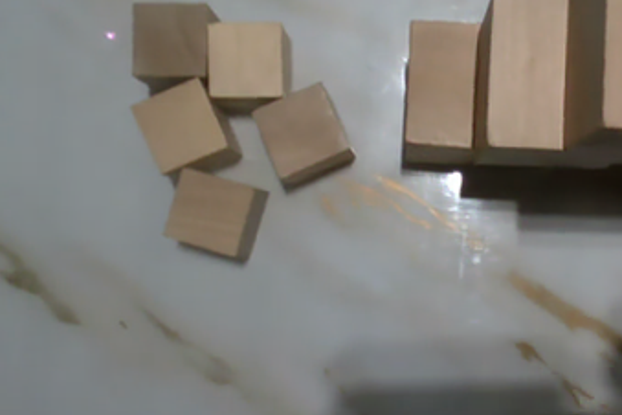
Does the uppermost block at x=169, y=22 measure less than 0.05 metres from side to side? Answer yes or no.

yes

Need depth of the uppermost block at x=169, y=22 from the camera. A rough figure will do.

33 centimetres.

